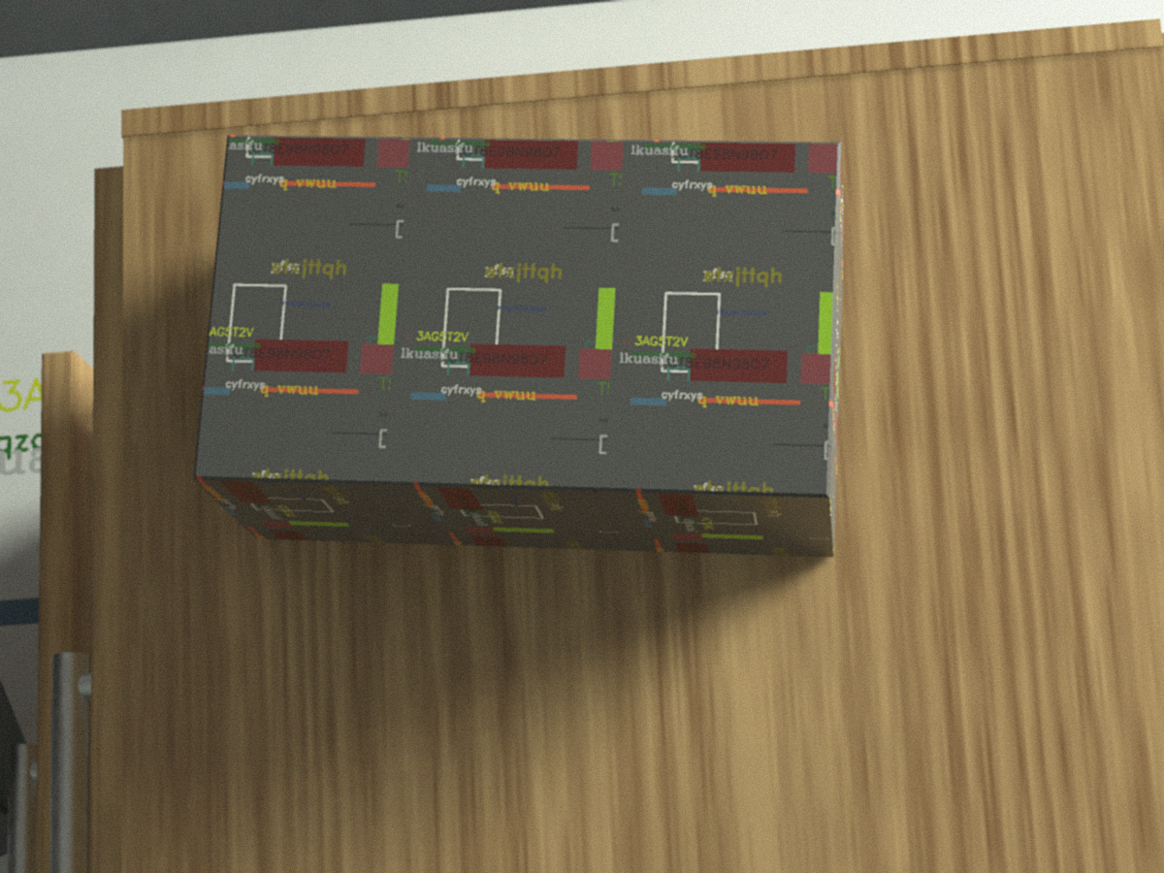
### What's the 3D distance the box at 527,342 to the spot at 458,277?
Somewhere around 2.5 cm.

### How far is the box at 527,342 from me, looking through this camera?
62.1 cm.

### Next, the distance between the spot at 583,563 and the spot at 235,855.
Close to 12.0 cm.

### Would you say the spot at 235,855 sits under 80 cm away from the camera? Yes or no?
yes

### Guess how far the spot at 74,540 is from the lens.
Its depth is about 88.2 cm.

### Q: distance between the spot at 27,777 and the spot at 930,324?
About 42.2 cm apart.

### depth of the spot at 458,277
It's roughly 62.8 cm from the lens.

